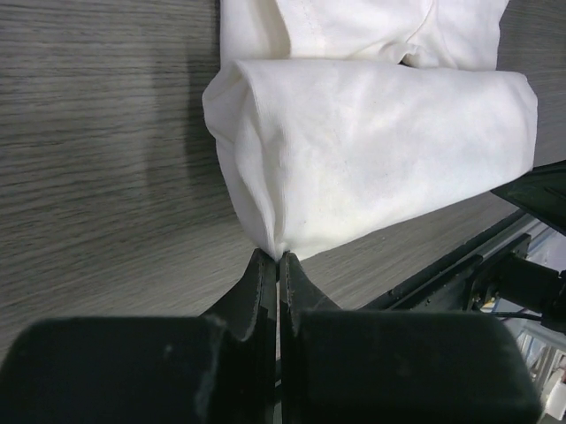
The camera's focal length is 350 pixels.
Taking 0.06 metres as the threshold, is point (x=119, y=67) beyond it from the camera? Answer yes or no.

Yes.

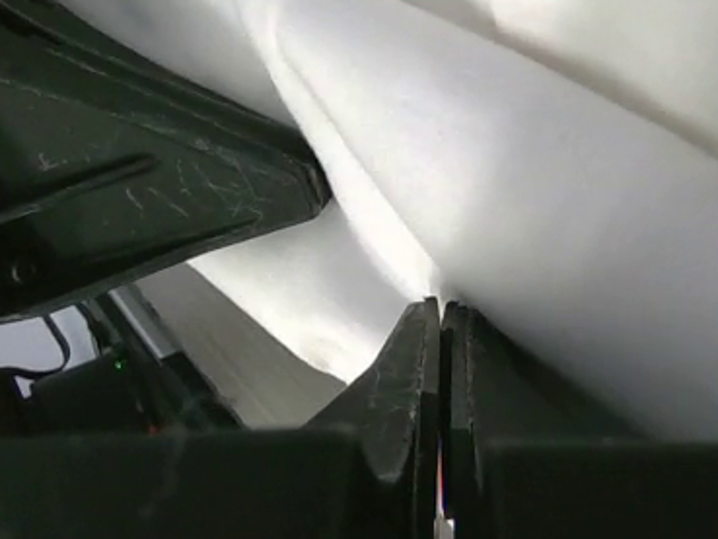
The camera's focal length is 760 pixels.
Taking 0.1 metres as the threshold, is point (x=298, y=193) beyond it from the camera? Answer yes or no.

Yes.

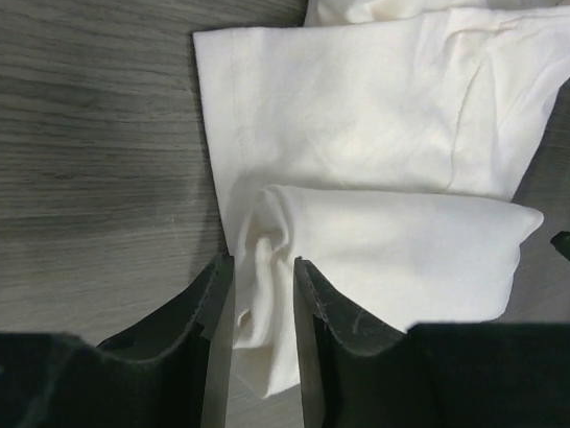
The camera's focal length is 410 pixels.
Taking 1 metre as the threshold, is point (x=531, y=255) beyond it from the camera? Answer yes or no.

No.

